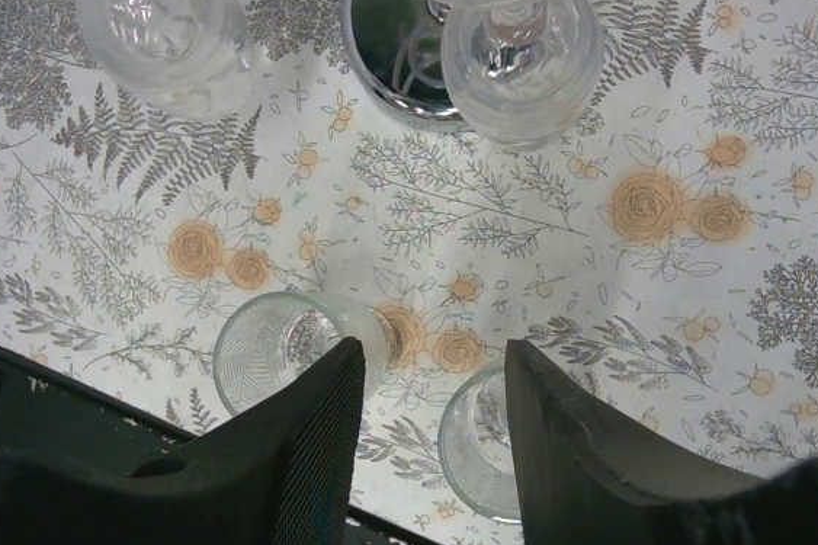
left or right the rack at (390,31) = left
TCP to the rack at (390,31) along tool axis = 286 mm
